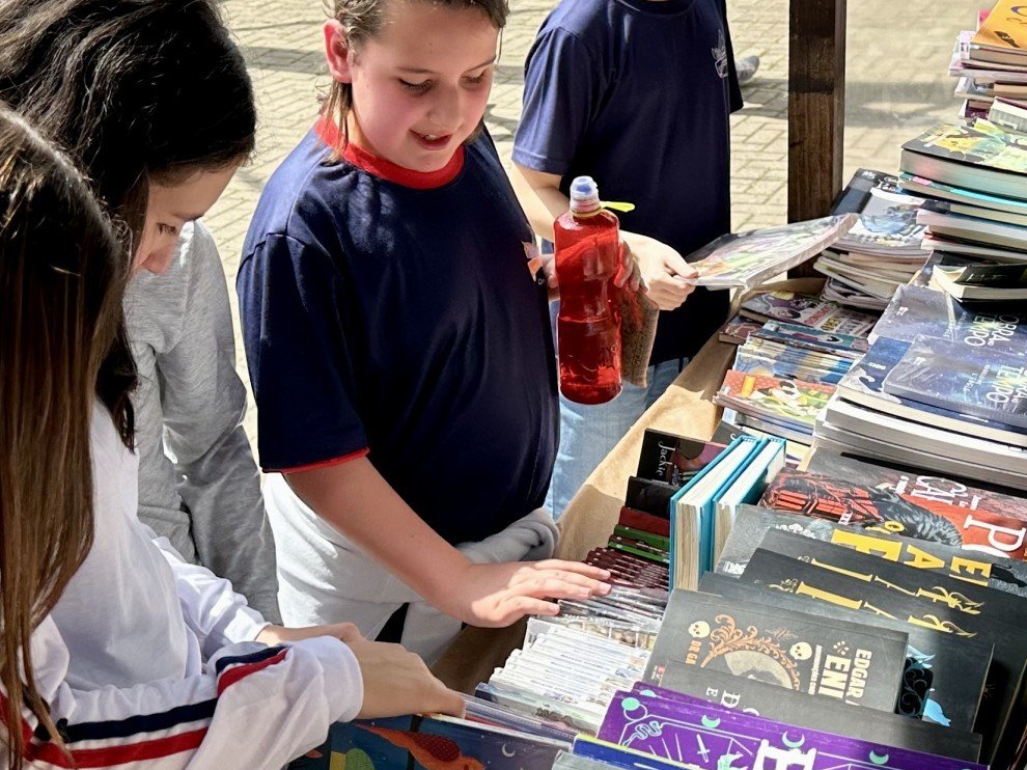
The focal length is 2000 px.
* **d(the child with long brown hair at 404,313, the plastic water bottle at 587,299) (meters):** 0.29
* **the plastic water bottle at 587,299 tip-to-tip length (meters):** 0.23
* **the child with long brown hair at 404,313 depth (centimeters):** 175
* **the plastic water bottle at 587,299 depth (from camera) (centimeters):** 199
